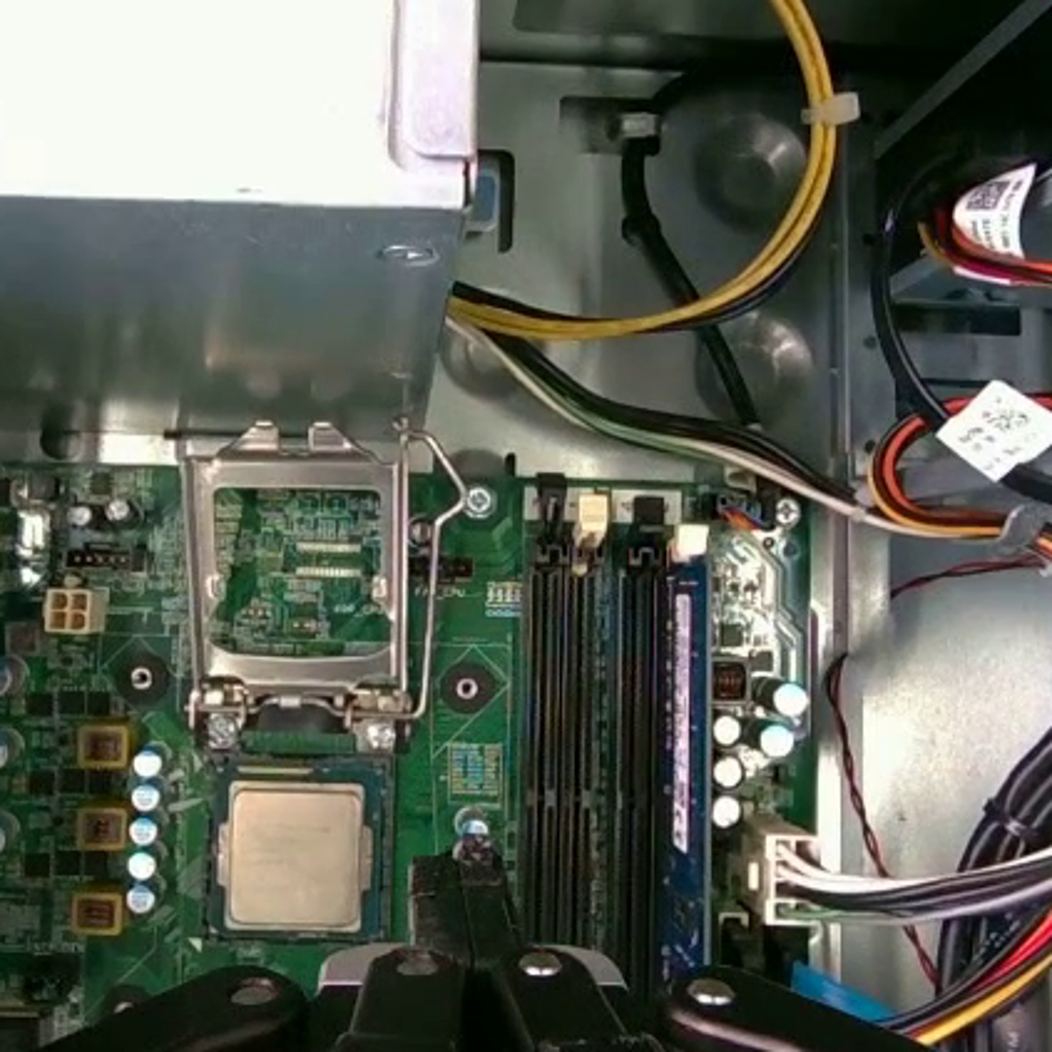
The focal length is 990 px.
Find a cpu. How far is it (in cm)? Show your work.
Position in the image: (294, 856)
Opposite edges: (294, 784), (294, 931)
Span in pixels = 931 - 784 = 147 px
Real span ≈ 3.3 cm
Distance = focal length * real span / span in pixels = 990 * 3.3 / 147 = 22.2 cm
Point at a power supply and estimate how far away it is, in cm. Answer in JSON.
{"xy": [28, 103], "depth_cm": 9.3}
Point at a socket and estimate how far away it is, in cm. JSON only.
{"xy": [212, 824], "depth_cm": 22.2}
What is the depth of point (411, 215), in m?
0.095
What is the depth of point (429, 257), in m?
0.108
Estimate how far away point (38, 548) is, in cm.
23.0
